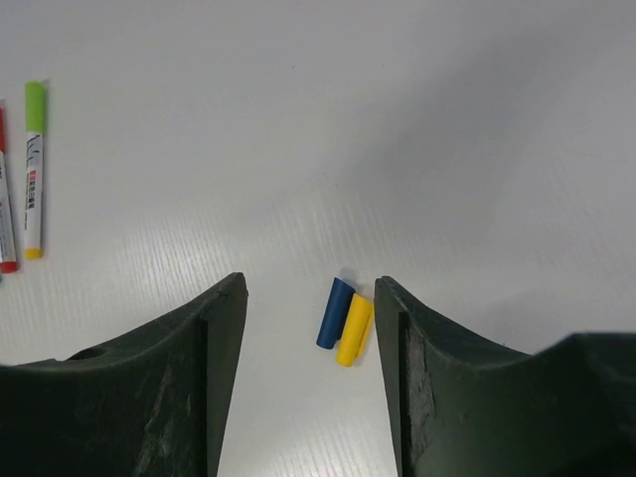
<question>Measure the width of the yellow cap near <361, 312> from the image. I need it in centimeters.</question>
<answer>1.5</answer>
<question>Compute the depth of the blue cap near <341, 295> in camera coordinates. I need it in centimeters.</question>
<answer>23.1</answer>
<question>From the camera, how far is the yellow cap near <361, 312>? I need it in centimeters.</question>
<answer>22.8</answer>
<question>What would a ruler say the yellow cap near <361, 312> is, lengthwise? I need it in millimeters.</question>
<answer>40</answer>
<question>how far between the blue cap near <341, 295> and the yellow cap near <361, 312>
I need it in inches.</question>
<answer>0.6</answer>
